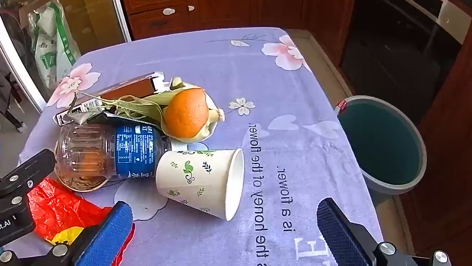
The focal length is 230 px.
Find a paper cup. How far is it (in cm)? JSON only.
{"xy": [206, 181], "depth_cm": 20.9}
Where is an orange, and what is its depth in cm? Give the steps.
Position in the image: (186, 115)
Endpoints: (164, 119), (208, 109)
Size in the image = √((208 − 164)² + (119 − 109)²) = 45 px
True size ≈ 5.2 cm
Depth = focal length × true size / size in the image = 230 × 5.2 / 45 = 26.6 cm
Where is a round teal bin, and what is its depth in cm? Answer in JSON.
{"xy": [387, 145], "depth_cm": 45.7}
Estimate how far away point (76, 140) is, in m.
0.212
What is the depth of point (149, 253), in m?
0.219
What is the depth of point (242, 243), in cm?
22.4
